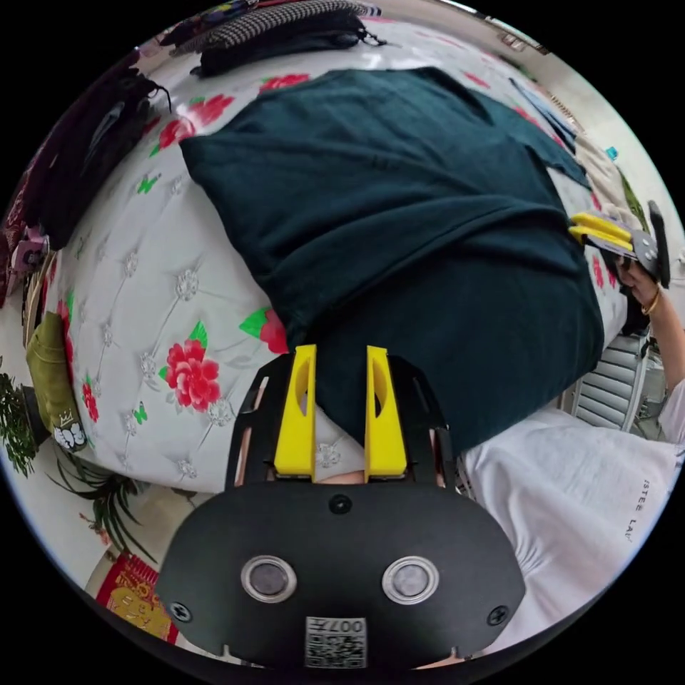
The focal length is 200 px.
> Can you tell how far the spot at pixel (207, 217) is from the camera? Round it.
Depth: 0.19 m.
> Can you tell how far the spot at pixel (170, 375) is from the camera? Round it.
Depth: 0.21 m.
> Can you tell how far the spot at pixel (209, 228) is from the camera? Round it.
Depth: 0.19 m.
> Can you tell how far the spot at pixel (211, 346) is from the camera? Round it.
Depth: 0.21 m.
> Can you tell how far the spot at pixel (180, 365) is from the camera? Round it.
Depth: 0.21 m.
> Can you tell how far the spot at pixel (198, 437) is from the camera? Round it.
Depth: 0.22 m.
